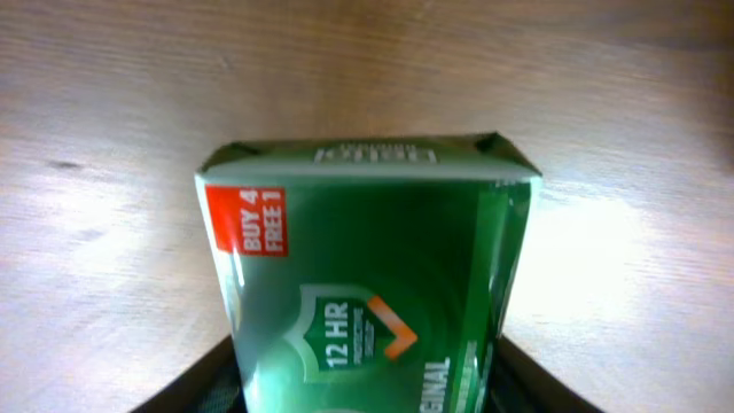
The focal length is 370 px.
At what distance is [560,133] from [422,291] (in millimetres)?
76

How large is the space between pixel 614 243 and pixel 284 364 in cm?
12.0

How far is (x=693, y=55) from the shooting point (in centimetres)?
9.7

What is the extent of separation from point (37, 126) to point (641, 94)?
0.564ft

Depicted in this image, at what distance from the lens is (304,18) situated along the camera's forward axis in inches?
3.63

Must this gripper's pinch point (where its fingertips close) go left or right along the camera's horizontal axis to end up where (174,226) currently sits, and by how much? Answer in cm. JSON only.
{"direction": "left", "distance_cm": 6.5}

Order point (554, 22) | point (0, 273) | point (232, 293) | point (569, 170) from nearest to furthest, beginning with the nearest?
point (232, 293), point (554, 22), point (569, 170), point (0, 273)

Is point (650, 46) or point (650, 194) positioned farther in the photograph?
point (650, 194)

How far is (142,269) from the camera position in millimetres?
135

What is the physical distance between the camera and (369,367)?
0.215 feet

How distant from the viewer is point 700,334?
15.5 cm

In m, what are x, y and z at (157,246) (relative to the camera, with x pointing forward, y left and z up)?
(0.129, 0.074, -0.013)

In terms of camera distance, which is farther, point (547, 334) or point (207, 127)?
point (547, 334)

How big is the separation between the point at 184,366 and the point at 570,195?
0.17 metres

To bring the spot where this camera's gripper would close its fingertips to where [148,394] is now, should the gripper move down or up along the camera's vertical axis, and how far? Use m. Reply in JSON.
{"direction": "down", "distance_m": 0.055}

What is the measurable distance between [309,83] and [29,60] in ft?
0.24

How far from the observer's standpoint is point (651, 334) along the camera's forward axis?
155mm

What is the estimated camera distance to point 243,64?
0.10 metres

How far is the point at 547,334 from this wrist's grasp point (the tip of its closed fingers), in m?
0.10

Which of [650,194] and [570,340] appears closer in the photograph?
[650,194]

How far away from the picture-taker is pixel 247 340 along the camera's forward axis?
0.214ft

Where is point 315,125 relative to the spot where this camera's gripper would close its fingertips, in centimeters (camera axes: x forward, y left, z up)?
(1.2, 1.4, 5.7)

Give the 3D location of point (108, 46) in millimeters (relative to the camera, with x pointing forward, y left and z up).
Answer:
(95, 68, 42)

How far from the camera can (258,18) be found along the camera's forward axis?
9.2 centimetres

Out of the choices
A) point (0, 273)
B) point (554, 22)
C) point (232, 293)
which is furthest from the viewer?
point (0, 273)

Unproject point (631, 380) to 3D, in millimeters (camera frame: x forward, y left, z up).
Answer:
(172, -123, -81)

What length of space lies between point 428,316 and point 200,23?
8.8cm
